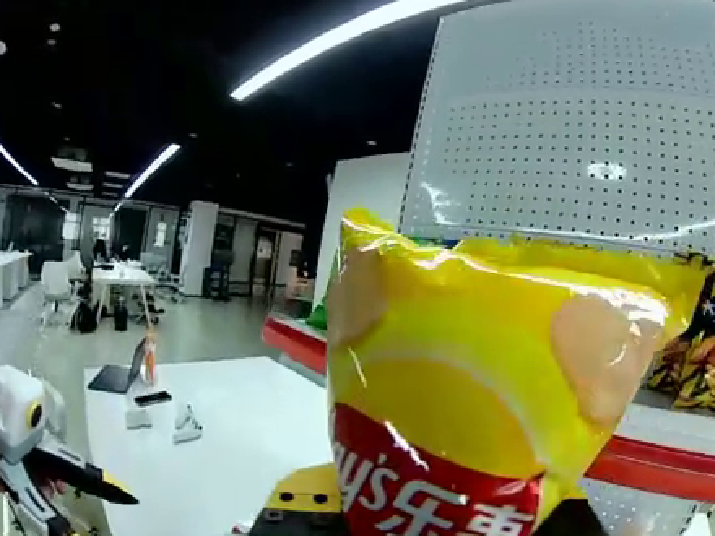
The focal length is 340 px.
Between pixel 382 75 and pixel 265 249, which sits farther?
pixel 265 249

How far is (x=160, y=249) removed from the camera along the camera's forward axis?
22.398ft

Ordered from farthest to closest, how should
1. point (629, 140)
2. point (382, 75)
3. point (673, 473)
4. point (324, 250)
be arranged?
point (324, 250) → point (382, 75) → point (629, 140) → point (673, 473)

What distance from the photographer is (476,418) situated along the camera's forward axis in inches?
2.16

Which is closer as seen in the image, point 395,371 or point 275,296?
point 395,371

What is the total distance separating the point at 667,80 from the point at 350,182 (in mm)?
3343

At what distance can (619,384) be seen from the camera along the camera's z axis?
51mm

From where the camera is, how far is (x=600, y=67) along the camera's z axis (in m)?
0.438

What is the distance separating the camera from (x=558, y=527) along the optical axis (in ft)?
0.168

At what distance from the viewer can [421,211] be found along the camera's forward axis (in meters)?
0.690

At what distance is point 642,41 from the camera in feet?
1.215

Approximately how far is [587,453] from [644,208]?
1.732 feet

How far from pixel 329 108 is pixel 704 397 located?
3.389 m

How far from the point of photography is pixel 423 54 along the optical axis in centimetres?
207.5

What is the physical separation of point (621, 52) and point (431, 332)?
71.2cm

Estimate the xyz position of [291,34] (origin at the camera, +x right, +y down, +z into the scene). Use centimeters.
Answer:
(-59.0, -172.3, 209.8)

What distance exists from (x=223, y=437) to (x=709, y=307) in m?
1.312

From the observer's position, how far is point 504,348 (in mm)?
58

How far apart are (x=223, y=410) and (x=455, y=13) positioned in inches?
61.77

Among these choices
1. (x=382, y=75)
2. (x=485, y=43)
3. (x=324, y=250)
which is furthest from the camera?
(x=324, y=250)

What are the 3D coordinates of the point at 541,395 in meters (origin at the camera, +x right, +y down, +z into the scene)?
(0.033, 0.023, 0.052)

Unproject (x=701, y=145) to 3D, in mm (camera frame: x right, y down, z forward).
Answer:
(519, -222, 308)

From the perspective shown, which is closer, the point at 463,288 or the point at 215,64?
the point at 463,288
